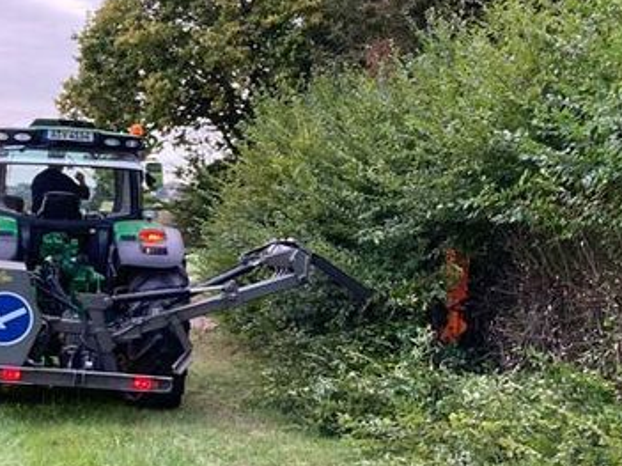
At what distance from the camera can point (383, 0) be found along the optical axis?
1507 centimetres

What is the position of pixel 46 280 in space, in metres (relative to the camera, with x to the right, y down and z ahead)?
(-1.87, 0.35, 7.61)

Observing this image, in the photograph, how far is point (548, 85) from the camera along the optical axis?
6110 mm

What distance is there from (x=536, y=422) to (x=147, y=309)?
341cm

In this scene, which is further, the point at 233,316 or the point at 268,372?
the point at 233,316

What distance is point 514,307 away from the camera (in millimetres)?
7214

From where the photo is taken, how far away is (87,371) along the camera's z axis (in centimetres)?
733

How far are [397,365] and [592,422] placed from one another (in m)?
2.33

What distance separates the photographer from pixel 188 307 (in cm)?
738

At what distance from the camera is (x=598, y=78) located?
5275mm

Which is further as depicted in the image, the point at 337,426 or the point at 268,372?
the point at 268,372

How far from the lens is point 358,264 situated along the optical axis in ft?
25.8

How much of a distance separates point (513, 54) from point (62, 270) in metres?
3.99

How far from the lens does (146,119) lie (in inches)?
786

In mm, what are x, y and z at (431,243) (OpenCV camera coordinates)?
(882, 80, 7571)

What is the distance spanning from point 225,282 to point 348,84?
3.81 m

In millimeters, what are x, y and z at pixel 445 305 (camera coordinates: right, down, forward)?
(991, 534, 7584)

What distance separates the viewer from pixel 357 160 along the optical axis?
27.1ft

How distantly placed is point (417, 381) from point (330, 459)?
77cm

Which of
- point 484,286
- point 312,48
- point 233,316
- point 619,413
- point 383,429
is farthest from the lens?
point 312,48

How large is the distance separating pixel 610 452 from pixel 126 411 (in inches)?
175

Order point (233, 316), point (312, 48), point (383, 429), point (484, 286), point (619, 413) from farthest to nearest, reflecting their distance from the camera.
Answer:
point (312, 48), point (233, 316), point (484, 286), point (383, 429), point (619, 413)

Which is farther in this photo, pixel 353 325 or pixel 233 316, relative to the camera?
pixel 233 316
